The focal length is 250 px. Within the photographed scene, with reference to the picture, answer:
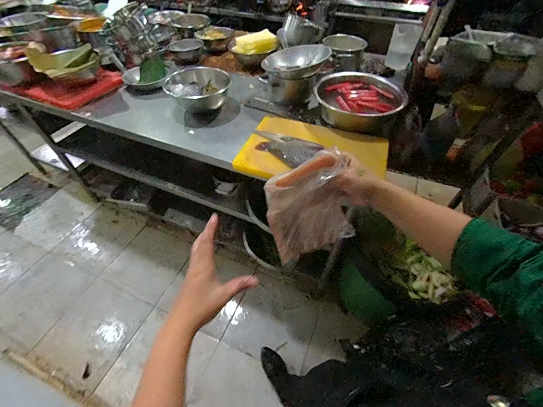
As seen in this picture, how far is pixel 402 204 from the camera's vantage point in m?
0.41

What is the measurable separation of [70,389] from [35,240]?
3.438 ft

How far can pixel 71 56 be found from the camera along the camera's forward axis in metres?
1.10

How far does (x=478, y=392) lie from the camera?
0.79 m

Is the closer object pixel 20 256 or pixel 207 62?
pixel 207 62

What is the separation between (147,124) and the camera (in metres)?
0.99

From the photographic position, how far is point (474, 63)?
0.97 m

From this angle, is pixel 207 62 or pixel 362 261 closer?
pixel 362 261

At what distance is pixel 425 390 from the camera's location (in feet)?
2.75

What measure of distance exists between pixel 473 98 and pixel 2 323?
8.067 feet

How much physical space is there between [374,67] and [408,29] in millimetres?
223

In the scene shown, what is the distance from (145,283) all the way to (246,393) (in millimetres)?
792

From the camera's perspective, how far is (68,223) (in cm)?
177.3

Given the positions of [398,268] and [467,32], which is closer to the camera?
[398,268]

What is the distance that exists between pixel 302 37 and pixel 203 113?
0.62 meters

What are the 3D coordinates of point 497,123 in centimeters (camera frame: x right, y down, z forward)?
(97.9, -34.4, 109.4)

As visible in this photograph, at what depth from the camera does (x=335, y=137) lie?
0.89 meters

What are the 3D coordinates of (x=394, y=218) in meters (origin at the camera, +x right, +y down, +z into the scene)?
(0.205, 0.026, 0.423)

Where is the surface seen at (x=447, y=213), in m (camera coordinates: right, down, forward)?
(0.262, 0.015, 0.377)

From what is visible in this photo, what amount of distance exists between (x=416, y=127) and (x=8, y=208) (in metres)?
2.82

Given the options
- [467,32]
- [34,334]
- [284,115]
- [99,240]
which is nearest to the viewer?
[284,115]

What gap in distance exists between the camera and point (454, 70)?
1.05m

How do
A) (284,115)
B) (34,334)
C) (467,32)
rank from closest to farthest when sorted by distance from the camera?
(284,115) → (467,32) → (34,334)
